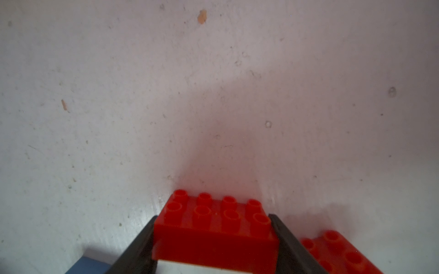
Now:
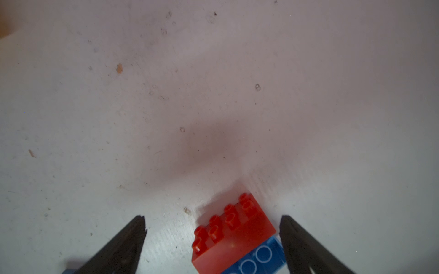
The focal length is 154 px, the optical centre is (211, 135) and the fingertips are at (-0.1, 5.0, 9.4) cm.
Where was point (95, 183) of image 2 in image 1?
[137, 164]
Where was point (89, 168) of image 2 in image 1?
[134, 143]
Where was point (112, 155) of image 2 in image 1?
[166, 134]
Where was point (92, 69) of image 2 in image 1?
[164, 8]
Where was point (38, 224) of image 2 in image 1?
[58, 195]
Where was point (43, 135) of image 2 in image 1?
[82, 85]
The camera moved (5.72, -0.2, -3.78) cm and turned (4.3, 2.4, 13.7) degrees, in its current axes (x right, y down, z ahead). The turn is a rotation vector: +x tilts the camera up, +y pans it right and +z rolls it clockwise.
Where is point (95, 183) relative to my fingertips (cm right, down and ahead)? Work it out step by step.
Match in image 1: (137, 164)
Lens distortion: small
With the camera's turn undone = (137, 164) rotated by (-4.3, -2.4, -13.7) degrees = (138, 195)
Shift in x = 138 - 95 = 43 px
Pixels from centre = 138 - 211 = -73 px
Depth = (focal length × move right - pixels from centre × move ahead) / shift = (154 × 5.72 - (-73) × (-3.78)) / 43 = (880.88 - 275.94) / 43 = 604.94 / 43 = 14.1 cm
Right of the camera ≈ -10.6 cm
Down from the camera ≈ 4.0 cm
Offset = (right, down, depth) - fingertips = (-10.6, 4.0, 14.1) - (-0.1, 5.0, 9.4) = (-10.5, -1.0, 4.7) cm
If I closed now, would that point be between the fingertips? no
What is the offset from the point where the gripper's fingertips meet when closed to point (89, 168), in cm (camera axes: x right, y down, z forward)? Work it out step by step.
Match in image 1: (134, 143)
Lens distortion: small
With the camera's turn undone = (134, 143) rotated by (-4.3, -2.4, -13.7) degrees = (131, 174)
Shift in x = 131 - 89 = 42 px
Pixels from centre = 131 - 211 = -80 px
Depth = (focal length × move right - pixels from centre × move ahead) / shift = (154 × 5.72 - (-80) × (-3.78)) / 42 = (880.88 - 302.4) / 42 = 578.48 / 42 = 13.8 cm
Right of the camera ≈ -10.8 cm
Down from the camera ≈ 2.7 cm
Offset = (right, down, depth) - fingertips = (-10.8, 2.7, 13.8) - (-0.1, 5.0, 9.4) = (-10.7, -2.3, 4.4) cm
If I closed now, would that point be between the fingertips? no
